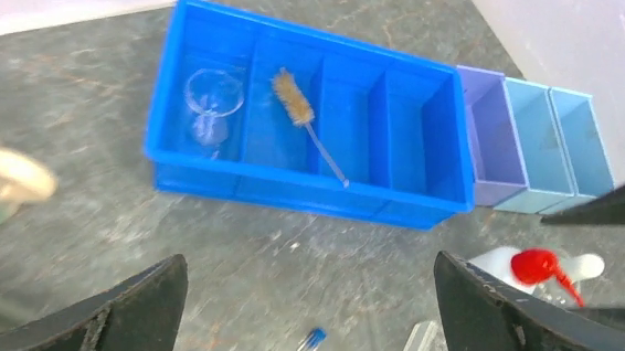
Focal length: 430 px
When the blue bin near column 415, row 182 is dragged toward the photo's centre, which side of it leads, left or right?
left
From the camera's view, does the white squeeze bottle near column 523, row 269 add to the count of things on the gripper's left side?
no
